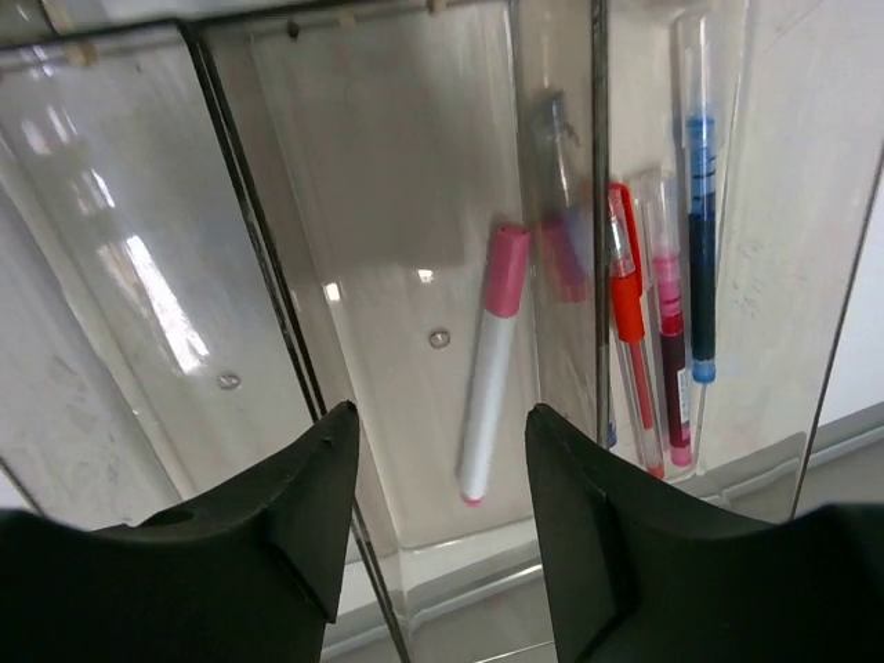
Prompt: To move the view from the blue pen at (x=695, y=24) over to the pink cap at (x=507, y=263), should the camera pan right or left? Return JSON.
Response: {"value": "left"}

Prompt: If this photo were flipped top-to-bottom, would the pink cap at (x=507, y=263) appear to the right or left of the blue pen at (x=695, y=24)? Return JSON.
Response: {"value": "left"}

